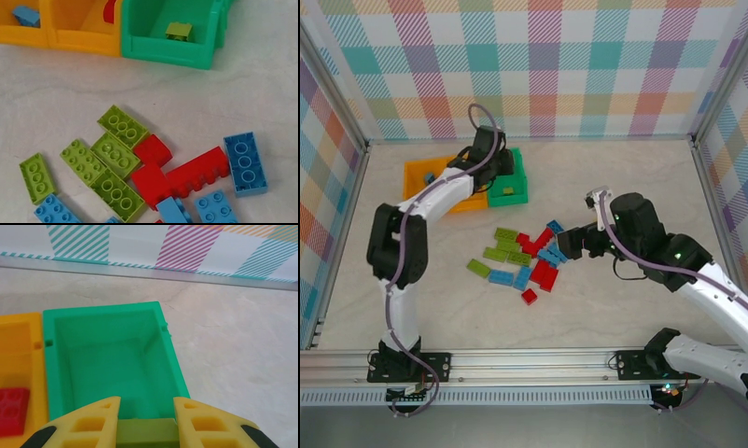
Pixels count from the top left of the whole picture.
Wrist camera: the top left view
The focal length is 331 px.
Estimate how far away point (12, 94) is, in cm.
50.7
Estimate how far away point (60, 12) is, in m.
0.474
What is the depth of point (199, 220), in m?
0.349
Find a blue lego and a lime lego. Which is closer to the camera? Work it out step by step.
Blue lego: pixel (27, 15), depth ≈ 52.3 cm
Lime lego: pixel (179, 30), depth ≈ 42.3 cm
Depths: 42.3 < 52.3
Closer: lime lego
